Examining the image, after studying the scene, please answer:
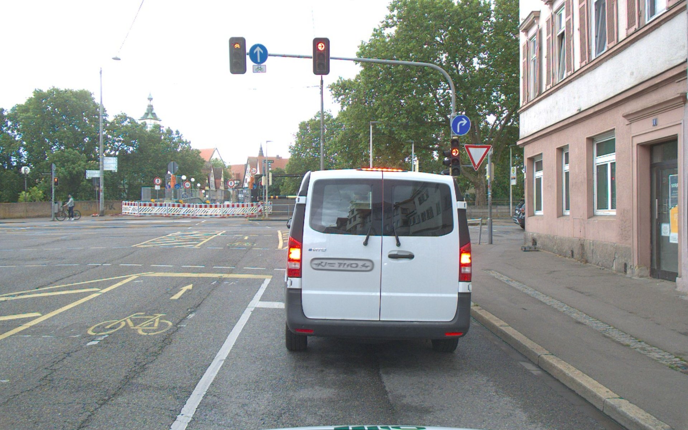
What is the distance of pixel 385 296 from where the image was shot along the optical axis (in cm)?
540

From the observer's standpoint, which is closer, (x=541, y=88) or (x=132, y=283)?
(x=132, y=283)

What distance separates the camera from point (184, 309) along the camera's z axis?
8.42 m

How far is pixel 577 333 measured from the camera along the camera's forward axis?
6863 millimetres

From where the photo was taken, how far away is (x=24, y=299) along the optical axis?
29.7 ft

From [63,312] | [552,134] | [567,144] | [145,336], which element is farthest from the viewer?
[552,134]

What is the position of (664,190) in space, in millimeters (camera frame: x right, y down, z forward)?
(6218, -401, 11427)

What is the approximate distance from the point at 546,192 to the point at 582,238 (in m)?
3.19

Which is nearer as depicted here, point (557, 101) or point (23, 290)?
point (23, 290)

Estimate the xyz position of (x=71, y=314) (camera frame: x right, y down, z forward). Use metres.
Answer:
(-3.84, 1.35, 7.97)

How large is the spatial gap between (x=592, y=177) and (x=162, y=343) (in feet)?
36.8

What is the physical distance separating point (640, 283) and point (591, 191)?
12.4ft

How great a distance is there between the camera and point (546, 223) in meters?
17.3

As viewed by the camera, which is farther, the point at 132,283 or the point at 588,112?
the point at 588,112

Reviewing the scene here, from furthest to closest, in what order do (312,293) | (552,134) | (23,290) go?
(552,134), (23,290), (312,293)

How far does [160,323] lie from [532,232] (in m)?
14.1

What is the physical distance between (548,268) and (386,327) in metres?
8.84

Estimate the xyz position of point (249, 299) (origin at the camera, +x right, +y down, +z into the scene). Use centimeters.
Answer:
(-159, 134, 923)

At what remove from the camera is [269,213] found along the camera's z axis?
4730 centimetres

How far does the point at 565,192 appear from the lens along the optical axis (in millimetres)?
16214

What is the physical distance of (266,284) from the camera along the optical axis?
35.9 ft

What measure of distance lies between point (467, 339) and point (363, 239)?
1.33 metres

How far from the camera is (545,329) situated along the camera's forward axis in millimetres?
7003
